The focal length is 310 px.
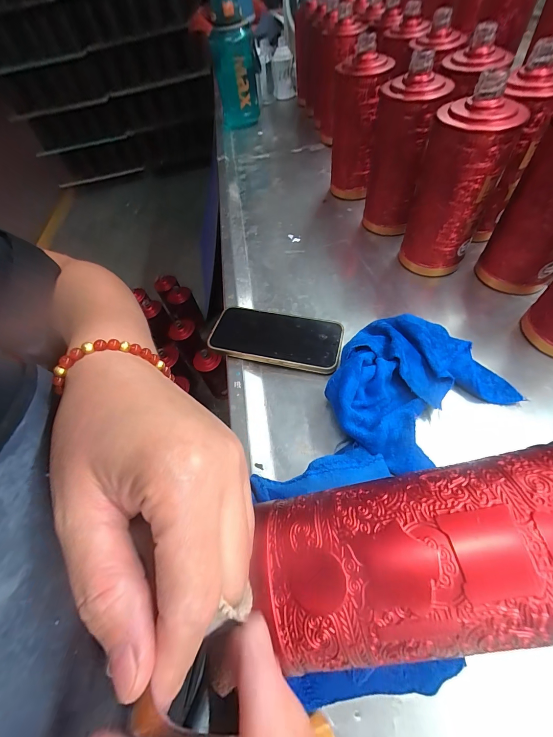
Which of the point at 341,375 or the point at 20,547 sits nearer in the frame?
the point at 20,547

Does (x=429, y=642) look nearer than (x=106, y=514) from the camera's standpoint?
No

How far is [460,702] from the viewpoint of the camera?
0.686 ft

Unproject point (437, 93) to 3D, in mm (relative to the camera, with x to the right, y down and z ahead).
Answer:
(205, -350, 390)

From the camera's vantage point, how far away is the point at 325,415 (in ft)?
1.074

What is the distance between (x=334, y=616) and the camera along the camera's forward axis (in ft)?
0.455

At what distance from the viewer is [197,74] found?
1.436m

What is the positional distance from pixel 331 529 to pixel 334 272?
38.5cm

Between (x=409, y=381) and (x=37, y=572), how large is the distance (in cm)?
31.0

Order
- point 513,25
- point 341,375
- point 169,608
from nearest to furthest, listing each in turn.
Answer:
point 169,608
point 341,375
point 513,25

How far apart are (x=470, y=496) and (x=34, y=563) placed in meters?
0.199

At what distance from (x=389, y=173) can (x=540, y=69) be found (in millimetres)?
177

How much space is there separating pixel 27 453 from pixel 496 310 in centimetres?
49.8

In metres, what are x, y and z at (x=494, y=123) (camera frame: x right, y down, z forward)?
(0.223, -0.251, 0.314)

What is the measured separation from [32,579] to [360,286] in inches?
17.24

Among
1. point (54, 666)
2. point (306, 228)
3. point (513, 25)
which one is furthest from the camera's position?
point (513, 25)

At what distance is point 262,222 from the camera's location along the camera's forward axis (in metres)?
0.552

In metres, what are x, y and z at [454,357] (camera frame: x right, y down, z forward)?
(0.188, -0.011, 0.322)

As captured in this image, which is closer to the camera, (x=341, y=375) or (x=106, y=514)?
(x=106, y=514)

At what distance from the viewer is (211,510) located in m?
0.108

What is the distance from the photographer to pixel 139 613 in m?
0.098

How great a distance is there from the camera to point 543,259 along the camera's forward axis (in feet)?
1.198

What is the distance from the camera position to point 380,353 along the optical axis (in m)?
0.325
